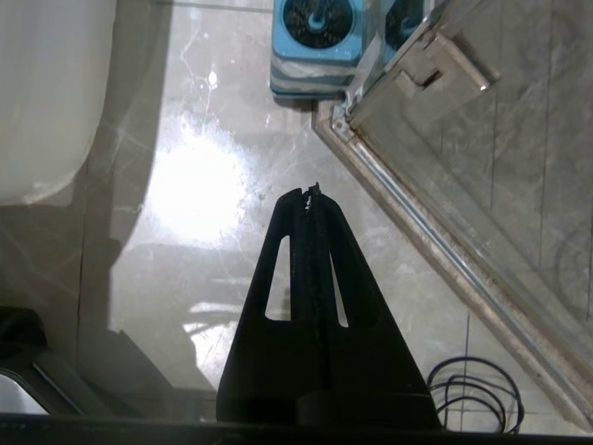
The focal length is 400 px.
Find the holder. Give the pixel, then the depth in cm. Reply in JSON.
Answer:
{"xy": [316, 59], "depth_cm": 44.7}

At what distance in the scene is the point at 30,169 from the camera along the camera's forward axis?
1.483ft

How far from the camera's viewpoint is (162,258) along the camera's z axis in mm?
589

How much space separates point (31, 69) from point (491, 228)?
0.60 meters

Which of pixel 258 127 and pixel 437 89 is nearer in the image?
pixel 437 89

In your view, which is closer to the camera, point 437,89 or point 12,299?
point 437,89

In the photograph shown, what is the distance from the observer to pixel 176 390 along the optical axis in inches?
23.08

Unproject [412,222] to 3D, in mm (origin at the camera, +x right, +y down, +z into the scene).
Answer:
(168, -1, 588)

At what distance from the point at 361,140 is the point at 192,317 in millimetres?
361

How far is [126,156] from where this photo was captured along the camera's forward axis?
58.1 centimetres

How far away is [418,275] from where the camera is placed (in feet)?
2.04

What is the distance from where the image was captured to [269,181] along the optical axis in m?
0.60

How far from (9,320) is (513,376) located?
732mm

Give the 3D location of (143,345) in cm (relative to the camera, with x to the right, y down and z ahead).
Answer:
(-23.2, 18.7, 58.6)

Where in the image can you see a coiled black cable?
[478,389]

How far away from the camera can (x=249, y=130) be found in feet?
1.97

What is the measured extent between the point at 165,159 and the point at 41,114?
0.18m

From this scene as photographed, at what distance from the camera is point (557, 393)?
59.8 centimetres
